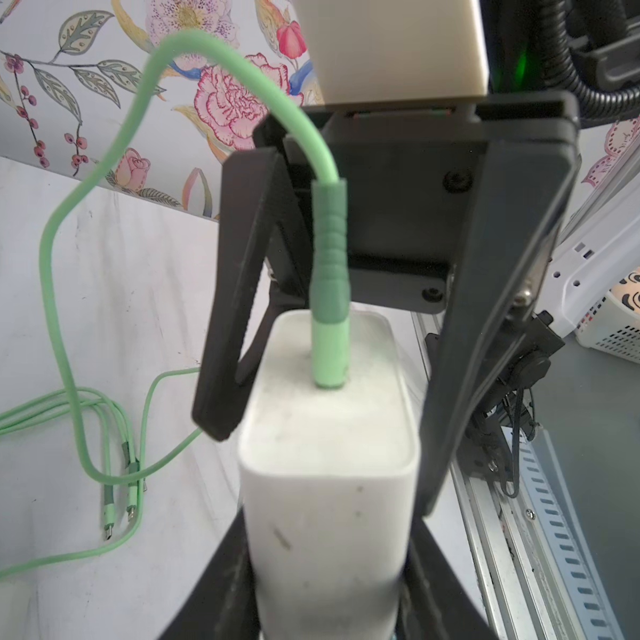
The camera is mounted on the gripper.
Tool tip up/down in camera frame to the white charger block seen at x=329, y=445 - up
